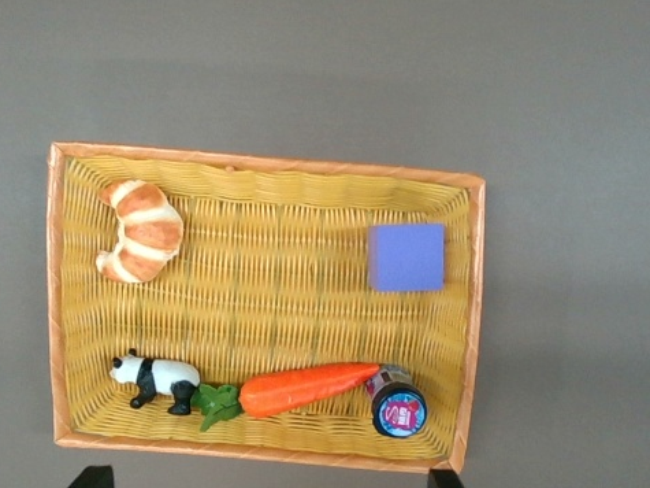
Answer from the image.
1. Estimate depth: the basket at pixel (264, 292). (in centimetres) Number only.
54.7
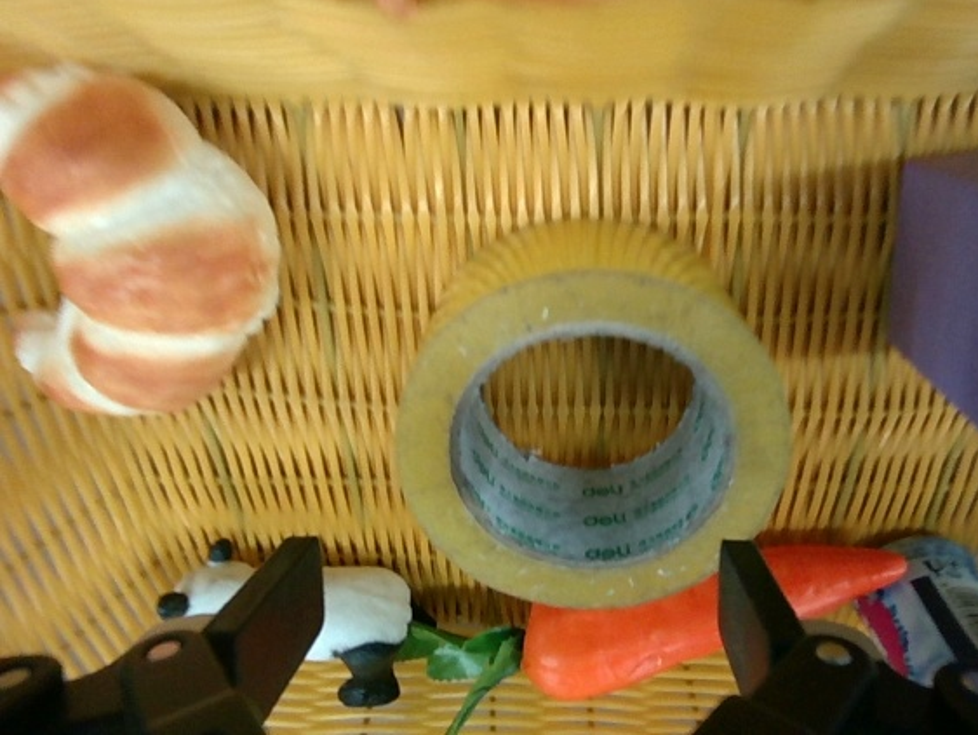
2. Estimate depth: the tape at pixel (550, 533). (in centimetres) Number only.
21.5
